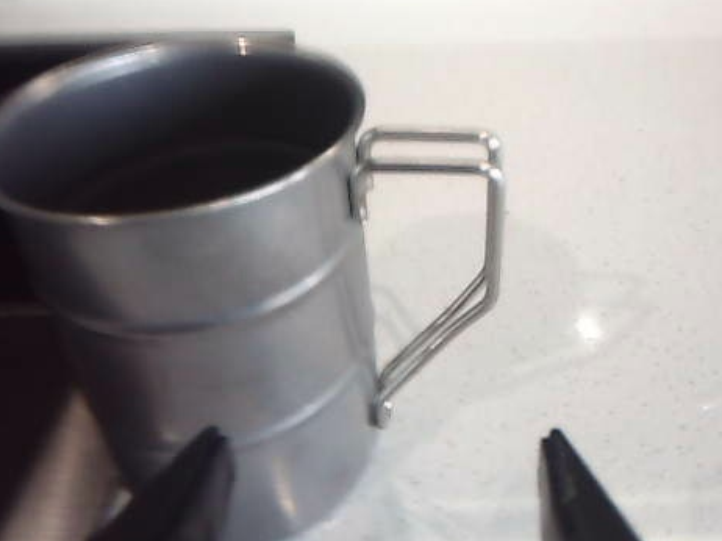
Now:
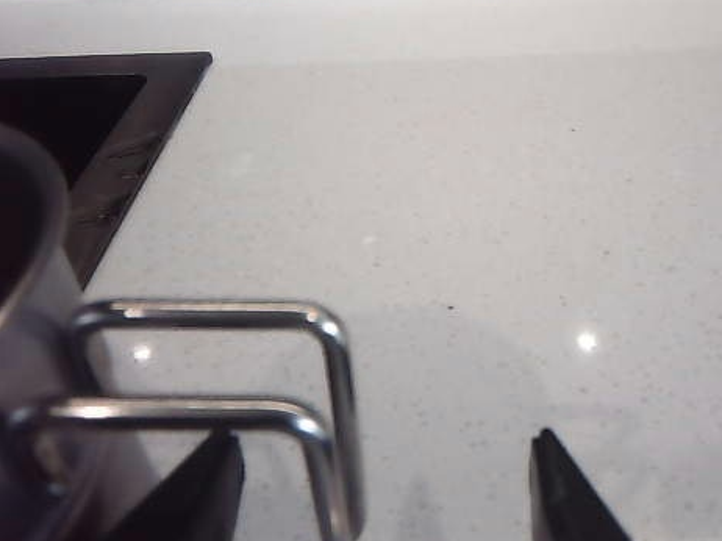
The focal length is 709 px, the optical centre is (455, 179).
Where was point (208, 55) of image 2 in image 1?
[293, 33]
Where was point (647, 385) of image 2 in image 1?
[652, 261]
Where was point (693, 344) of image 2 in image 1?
[685, 237]
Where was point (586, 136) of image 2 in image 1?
[604, 99]
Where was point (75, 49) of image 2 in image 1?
[177, 26]
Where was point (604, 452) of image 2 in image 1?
[621, 299]
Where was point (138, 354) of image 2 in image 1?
hidden
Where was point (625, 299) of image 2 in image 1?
[636, 209]
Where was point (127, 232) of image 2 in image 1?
hidden
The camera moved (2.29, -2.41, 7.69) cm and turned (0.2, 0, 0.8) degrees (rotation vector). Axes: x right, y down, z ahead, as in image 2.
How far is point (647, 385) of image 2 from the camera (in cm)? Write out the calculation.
Same point in image 1: (652, 261)
Lens distortion: small
Without the rotation = (652, 261) rotated by (-0.2, 0, -0.8) degrees = (653, 261)
Shift in y = 261 - 385 = -124 px
Pixels from centre = 261 - 179 = 82 px
Depth = (focal length * move down - pixels from centre * move ahead) / shift = (709 * (-2.41) - 82 * 7.69) / (-124) = (-1708.69 - 630.58) / (-124) = -2339.27 / (-124) = 18.9 cm
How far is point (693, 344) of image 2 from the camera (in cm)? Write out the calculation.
Same point in image 1: (685, 237)
Lens distortion: small
Without the rotation = (685, 237) rotated by (-0.2, 0, -0.8) degrees = (686, 236)
Shift in y = 236 - 344 = -108 px
Pixels from centre = 236 - 179 = 57 px
Depth = (focal length * move down - pixels from centre * move ahead) / shift = (709 * (-2.41) - 57 * 7.69) / (-108) = (-1708.69 - 438.33) / (-108) = -2147.02 / (-108) = 19.9 cm
